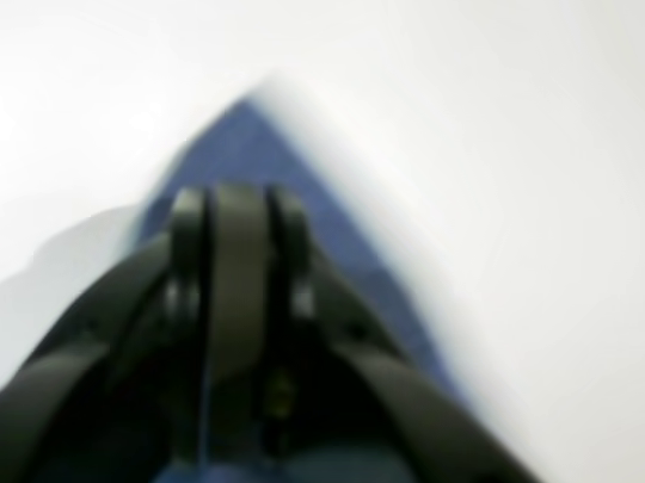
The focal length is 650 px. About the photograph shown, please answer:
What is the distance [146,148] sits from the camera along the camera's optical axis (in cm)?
14.0

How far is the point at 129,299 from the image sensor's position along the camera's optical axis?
3.43 inches

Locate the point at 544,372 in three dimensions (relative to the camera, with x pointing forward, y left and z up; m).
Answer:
(0.172, -0.055, -0.034)

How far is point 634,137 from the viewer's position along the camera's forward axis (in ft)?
0.606

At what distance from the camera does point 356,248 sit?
0.154 m

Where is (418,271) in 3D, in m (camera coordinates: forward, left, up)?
(0.160, -0.022, -0.007)

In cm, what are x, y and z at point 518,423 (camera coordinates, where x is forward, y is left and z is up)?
(16.5, -4.7, -4.5)

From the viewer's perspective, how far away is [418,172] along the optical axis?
0.532 feet

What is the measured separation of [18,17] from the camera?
13.2 centimetres

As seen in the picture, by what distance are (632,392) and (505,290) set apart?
0.146ft

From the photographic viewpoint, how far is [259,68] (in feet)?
0.490

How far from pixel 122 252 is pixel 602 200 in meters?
0.123

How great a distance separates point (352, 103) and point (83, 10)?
2.52 inches

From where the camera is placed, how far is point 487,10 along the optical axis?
0.559ft

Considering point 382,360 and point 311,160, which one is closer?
point 382,360

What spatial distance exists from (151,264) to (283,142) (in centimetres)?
6.4

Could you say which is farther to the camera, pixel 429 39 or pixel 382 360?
pixel 429 39

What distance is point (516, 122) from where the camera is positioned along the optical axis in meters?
0.172

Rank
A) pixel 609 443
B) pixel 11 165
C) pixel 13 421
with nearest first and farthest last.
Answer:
pixel 13 421
pixel 11 165
pixel 609 443

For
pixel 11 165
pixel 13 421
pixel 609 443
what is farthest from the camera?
pixel 609 443

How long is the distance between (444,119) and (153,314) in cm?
10.2

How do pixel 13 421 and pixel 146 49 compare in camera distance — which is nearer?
pixel 13 421
